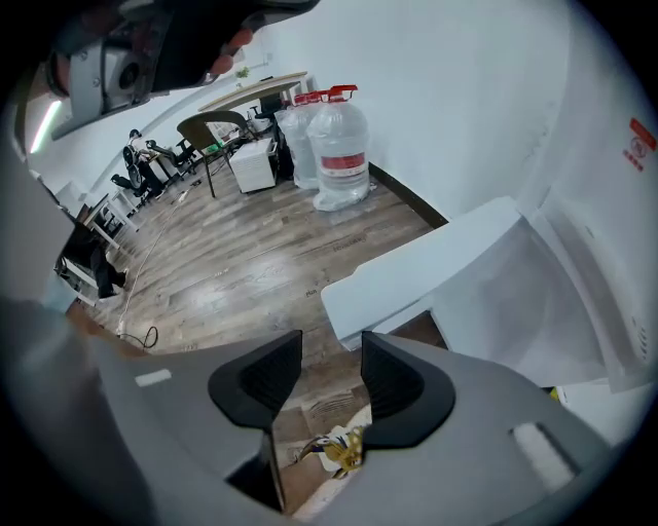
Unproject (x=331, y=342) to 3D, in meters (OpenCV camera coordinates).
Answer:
(0.010, 0.250, 0.420)

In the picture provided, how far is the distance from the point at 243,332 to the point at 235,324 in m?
0.047

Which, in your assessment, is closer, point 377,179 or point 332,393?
point 332,393

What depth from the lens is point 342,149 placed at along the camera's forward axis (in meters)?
0.556

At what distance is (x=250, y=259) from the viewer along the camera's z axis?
653 mm

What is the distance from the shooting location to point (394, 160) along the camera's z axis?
668 mm

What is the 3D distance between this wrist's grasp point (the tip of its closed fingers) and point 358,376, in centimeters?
37.8

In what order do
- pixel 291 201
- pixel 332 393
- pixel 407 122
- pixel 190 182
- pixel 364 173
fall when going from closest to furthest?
pixel 332 393 → pixel 407 122 → pixel 364 173 → pixel 291 201 → pixel 190 182

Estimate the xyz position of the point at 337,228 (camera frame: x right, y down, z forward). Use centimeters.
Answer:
(4.3, -12.9, 67.9)

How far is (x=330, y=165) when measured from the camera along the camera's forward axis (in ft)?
2.056

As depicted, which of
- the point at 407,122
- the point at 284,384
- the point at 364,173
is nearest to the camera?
the point at 284,384

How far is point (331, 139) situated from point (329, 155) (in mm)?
72

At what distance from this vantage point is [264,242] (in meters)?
0.700

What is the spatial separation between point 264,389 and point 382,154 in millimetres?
965

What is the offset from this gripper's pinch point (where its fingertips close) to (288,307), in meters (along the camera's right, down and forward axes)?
(-0.127, 0.117, 0.395)

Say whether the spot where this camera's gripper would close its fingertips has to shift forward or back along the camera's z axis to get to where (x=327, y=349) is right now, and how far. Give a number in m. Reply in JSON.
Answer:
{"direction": "forward", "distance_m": 0.304}

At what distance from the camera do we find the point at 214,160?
2.049 metres

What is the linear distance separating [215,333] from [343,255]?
0.578m

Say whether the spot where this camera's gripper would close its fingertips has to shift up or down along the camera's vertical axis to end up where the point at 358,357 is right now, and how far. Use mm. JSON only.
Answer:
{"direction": "down", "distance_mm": 226}

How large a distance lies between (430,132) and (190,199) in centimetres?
205.3

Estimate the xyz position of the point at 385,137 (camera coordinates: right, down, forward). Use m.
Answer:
(0.284, -0.603, 0.636)

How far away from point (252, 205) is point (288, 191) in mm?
251

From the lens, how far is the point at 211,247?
29.82 inches

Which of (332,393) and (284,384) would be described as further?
(332,393)

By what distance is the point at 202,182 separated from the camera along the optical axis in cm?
155.3

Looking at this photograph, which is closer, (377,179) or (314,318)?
(314,318)

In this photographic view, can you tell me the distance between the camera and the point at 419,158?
0.520 m
